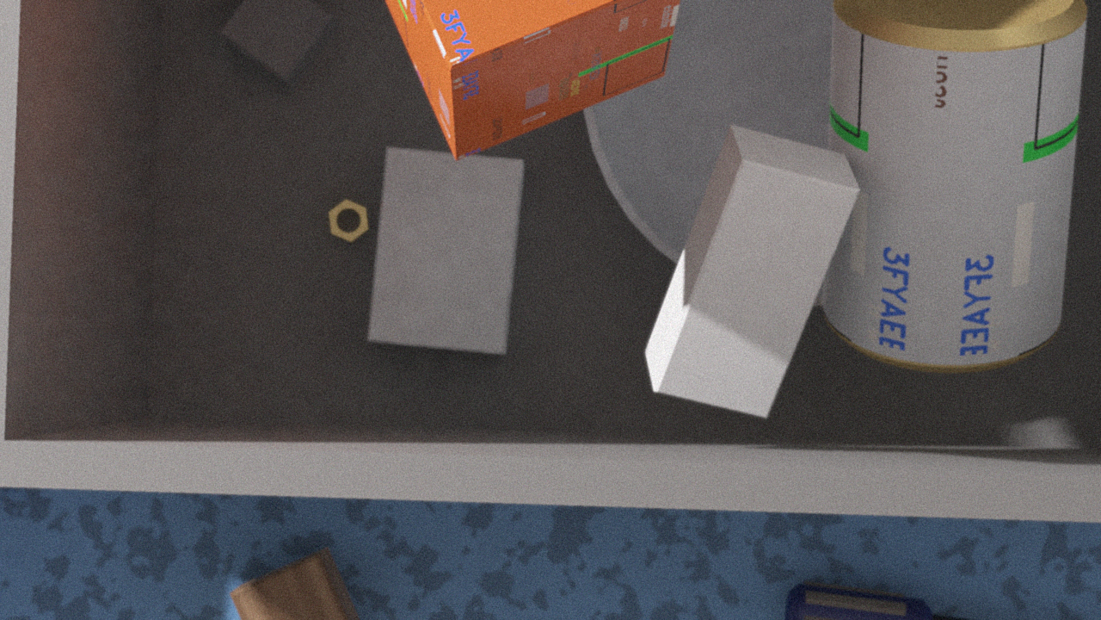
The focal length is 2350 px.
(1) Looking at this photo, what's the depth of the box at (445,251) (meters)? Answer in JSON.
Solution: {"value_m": 0.790}
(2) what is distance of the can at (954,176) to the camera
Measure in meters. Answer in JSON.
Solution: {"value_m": 0.681}
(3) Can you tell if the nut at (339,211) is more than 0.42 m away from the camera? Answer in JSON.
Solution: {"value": true}
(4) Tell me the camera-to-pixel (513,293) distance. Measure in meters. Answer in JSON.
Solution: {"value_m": 0.826}
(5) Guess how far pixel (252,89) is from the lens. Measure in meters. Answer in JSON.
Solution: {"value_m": 0.827}
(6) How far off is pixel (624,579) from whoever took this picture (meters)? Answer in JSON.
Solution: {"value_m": 0.827}
